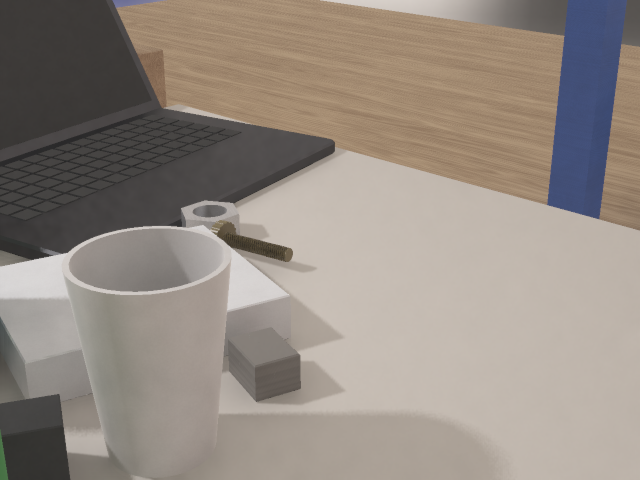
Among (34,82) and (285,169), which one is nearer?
(285,169)

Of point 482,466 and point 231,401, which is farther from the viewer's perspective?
point 231,401

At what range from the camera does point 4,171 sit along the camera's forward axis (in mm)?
780

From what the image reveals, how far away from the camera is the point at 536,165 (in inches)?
121.08

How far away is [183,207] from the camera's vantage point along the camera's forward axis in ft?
2.243

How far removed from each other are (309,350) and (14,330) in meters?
0.161

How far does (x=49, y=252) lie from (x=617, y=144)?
294.1 centimetres

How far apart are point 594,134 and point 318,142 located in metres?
1.648

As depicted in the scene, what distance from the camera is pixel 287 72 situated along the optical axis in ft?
14.094

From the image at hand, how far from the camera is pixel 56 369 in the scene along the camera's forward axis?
1.562 ft

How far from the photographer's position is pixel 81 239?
651 mm

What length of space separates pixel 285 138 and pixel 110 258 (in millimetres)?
448

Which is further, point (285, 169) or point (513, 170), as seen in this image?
point (513, 170)

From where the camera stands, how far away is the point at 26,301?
1.730 ft

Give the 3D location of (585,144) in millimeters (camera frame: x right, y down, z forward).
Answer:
(666, -240, 2357)

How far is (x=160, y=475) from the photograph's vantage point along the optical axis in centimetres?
42.7

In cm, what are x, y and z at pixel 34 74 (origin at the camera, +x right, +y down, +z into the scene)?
(-26.1, -15.1, 85.8)
